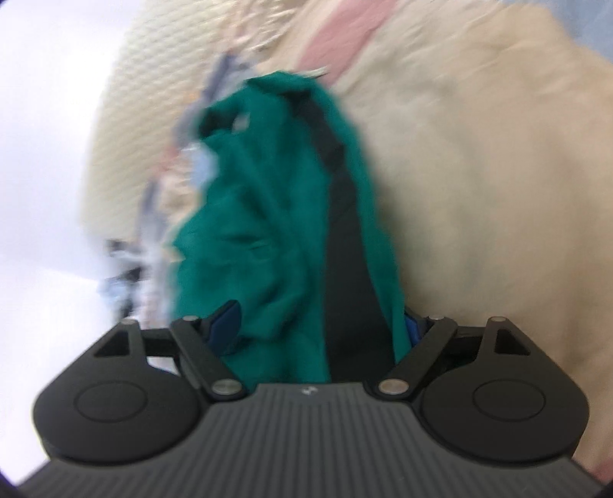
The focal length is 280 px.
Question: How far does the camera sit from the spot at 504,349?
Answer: 7 cm

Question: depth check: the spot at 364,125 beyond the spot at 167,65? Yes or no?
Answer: No

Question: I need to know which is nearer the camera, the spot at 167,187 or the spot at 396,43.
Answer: The spot at 396,43

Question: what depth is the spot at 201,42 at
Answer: 84 cm

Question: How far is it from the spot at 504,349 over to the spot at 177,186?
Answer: 87 cm

